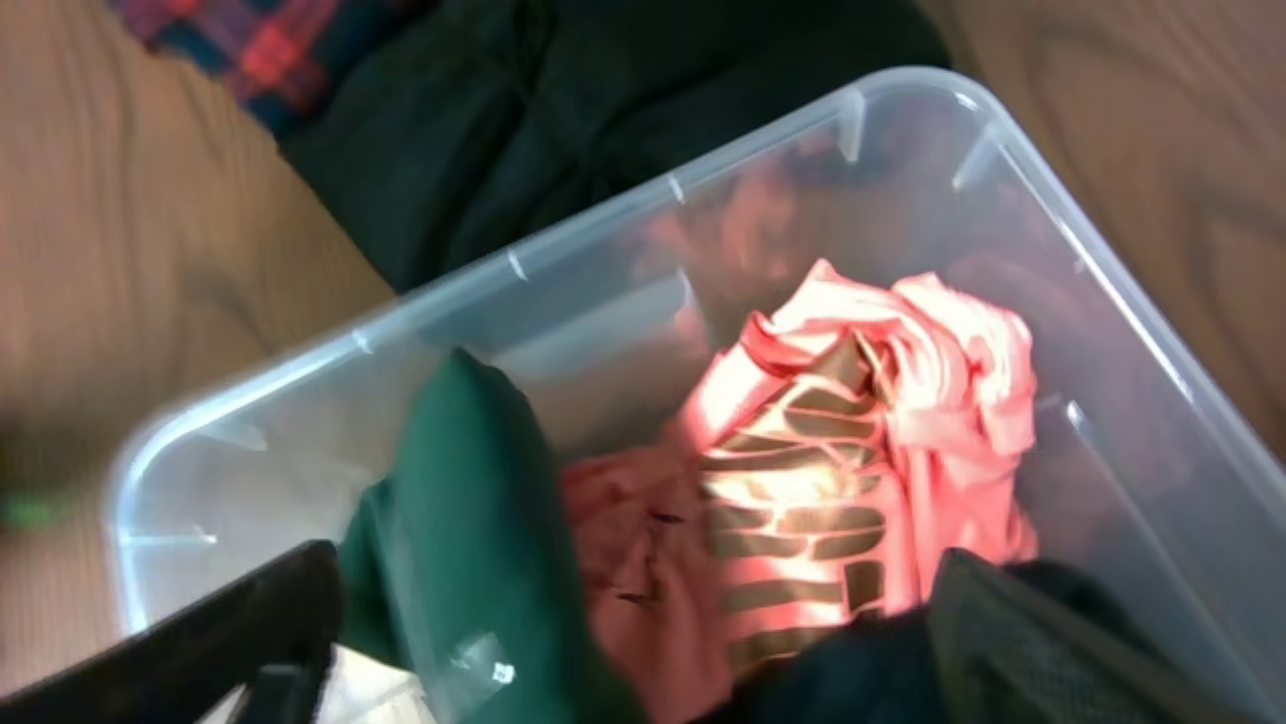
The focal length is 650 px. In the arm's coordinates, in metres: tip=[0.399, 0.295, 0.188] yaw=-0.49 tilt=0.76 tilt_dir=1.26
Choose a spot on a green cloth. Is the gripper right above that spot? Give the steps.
Green cloth: at (457, 554)
Going straight down, the gripper lands at: (705, 585)
Gap right in the picture ~ -0.057 m
Gap up in the picture ~ 0.008 m
Picture right, in the arm's axes = (cos(yaw), sin(yaw)) = (cos(-0.49), sin(-0.49)) = (0.882, -0.471)
Picture up, in the arm's axes = (-sin(yaw), cos(yaw)) = (0.471, 0.882)
Move = gap right * picture right + gap up * picture up = -0.057 * (0.882, -0.471) + 0.008 * (0.471, 0.882) = (-0.047, 0.034) m
New position = tip + move = (0.399, 0.295) + (-0.047, 0.034) = (0.352, 0.329) m
Distance to move = sqrt((-0.047)**2 + 0.034**2) = 0.058 m
Lined up (within 0.02 m)? 0.058 >= 0.02, so no
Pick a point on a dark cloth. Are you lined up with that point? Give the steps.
Dark cloth: at (529, 103)
Going straight down, the gripper lands at: (705, 585)
Gap right in the picture ~ -0.078 m
Gap up in the picture ~ 0.214 m
Picture right, in the arm's axes = (cos(yaw), sin(yaw)) = (cos(-0.49), sin(-0.49)) = (0.882, -0.471)
Picture up, in the arm's axes = (-sin(yaw), cos(yaw)) = (0.471, 0.882)
Move = gap right * picture right + gap up * picture up = -0.078 * (0.882, -0.471) + 0.214 * (0.471, 0.882) = (0.032, 0.225) m
New position = tip + move = (0.399, 0.295) + (0.032, 0.225) = (0.431, 0.520) m
Distance to move = sqrt(0.032**2 + 0.225**2) = 0.227 m
Lined up (within 0.02 m)? 0.227 >= 0.02, so no
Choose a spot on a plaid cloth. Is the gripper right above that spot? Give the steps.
Plaid cloth: at (278, 47)
Going straight down, the gripper lands at: (705, 585)
Gap right in the picture ~ -0.221 m
Gap up in the picture ~ 0.268 m
Picture right, in the arm's axes = (cos(yaw), sin(yaw)) = (cos(-0.49), sin(-0.49)) = (0.882, -0.471)
Picture up, in the arm's axes = (-sin(yaw), cos(yaw)) = (0.471, 0.882)
Move = gap right * picture right + gap up * picture up = -0.221 * (0.882, -0.471) + 0.268 * (0.471, 0.882) = (-0.069, 0.340) m
New position = tip + move = (0.399, 0.295) + (-0.069, 0.340) = (0.330, 0.635) m
Distance to move = sqrt((-0.069)**2 + 0.340**2) = 0.347 m
Lined up (within 0.02 m)? 0.347 >= 0.02, so no
